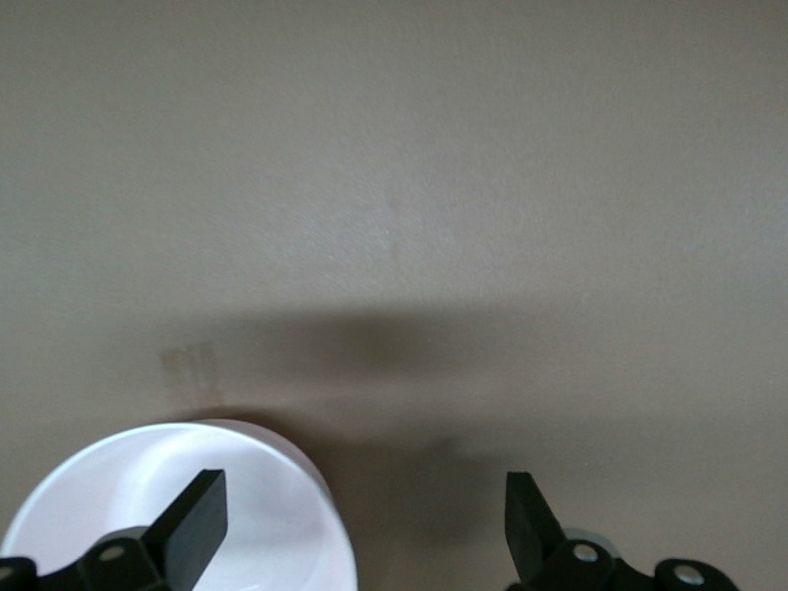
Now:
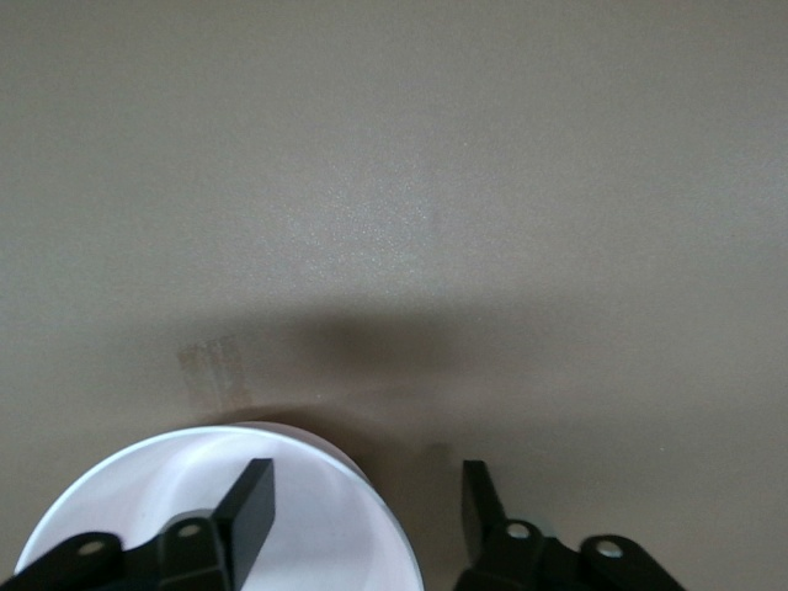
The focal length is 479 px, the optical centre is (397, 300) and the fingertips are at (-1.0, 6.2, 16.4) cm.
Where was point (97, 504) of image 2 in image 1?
[80, 486]
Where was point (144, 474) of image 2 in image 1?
[123, 462]
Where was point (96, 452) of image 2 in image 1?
[83, 438]
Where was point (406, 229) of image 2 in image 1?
[369, 256]
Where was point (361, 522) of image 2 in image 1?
[313, 513]
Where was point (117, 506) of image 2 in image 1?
[98, 489]
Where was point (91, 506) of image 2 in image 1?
[75, 487]
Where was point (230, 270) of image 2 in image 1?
[211, 284]
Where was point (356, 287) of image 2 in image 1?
[321, 305]
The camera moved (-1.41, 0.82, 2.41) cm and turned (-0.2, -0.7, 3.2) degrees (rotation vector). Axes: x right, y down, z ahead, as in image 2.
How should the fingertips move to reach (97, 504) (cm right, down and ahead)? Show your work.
Same point in image 1: (80, 486)
Lens distortion: small
Without the rotation = (80, 486) rotated by (0.2, 0.7, -3.2) degrees = (99, 500)
Disparity in y = 500 - 504 = -4 px, too small to triangulate
Estimated depth ~ 15.1 cm
Right of the camera ~ -9.6 cm
Down from the camera ~ 6.5 cm
Offset = (right, down, depth) - fingertips = (-9.6, 6.5, 15.1) - (-1.0, 6.2, 16.4) = (-8.6, 0.3, -1.3) cm
If I closed now, would that point be between the fingertips? no
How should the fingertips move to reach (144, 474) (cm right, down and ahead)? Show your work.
Same point in image 1: (123, 462)
Lens distortion: small
Without the rotation = (123, 462) rotated by (0.2, 0.7, -3.2) degrees = (140, 474)
Disparity in x = 140 - 144 = -4 px, too small to triangulate
Estimated depth ~ 16.5 cm
Right of the camera = (x - centre x) * depth / focal length = (144 - 397) * 16.5 / 479 = -8.7 cm
Down from the camera = (y - centre y) * depth / focal length = (474 - 300) * 16.5 / 479 = 6.0 cm
Offset = (right, down, depth) - fingertips = (-8.7, 6.0, 16.5) - (-1.0, 6.2, 16.4) = (-7.7, -0.2, 0.1) cm
If I closed now, would that point be between the fingertips? no
